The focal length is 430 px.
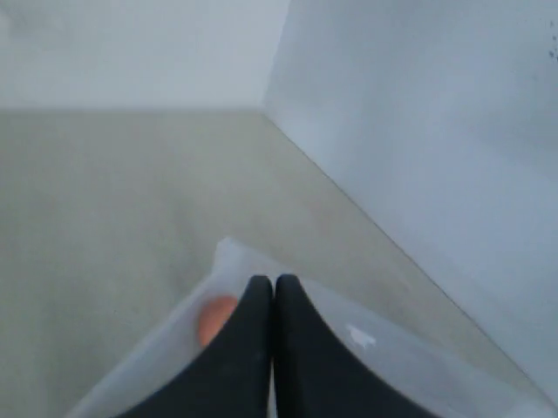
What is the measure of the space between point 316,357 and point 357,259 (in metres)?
0.530

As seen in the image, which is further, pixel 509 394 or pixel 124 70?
pixel 124 70

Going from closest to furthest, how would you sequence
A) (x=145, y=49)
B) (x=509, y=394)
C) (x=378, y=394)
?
(x=378, y=394) < (x=509, y=394) < (x=145, y=49)

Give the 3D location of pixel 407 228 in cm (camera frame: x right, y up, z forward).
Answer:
(18.6, -5.4, 61.6)

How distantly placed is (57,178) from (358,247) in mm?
427

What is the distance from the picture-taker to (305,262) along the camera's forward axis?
22.13 inches

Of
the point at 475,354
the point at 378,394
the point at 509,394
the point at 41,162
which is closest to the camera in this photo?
the point at 378,394

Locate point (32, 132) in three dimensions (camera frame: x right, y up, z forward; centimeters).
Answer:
(-37.4, 8.9, 66.2)

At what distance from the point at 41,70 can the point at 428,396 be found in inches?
28.04

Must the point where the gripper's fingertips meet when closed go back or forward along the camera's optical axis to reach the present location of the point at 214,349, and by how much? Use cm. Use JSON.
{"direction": "back", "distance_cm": 4.0}

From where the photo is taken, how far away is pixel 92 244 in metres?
0.503

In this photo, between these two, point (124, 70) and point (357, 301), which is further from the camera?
point (124, 70)

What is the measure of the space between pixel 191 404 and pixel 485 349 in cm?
54.5

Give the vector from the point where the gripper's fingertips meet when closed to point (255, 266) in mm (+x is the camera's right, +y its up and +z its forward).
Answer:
(-25, -52, 358)

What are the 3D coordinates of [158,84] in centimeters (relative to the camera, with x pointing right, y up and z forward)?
(-22.2, 19.9, 80.3)

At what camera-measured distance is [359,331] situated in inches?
17.89

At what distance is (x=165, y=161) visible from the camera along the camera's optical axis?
0.683 meters

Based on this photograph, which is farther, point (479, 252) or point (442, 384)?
point (479, 252)

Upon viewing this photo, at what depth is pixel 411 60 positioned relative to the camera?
1.877ft

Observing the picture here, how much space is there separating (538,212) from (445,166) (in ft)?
0.396

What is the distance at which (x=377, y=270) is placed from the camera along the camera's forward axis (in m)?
0.585

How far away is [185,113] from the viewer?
0.843 m

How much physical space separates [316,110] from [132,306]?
0.456 m

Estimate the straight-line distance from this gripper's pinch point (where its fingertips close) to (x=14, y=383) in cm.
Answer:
34.4

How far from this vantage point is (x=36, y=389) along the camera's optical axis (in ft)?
1.169

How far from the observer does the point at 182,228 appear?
0.559 metres

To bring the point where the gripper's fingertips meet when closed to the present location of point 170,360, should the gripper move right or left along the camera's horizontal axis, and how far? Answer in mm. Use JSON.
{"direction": "left", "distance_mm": 100}
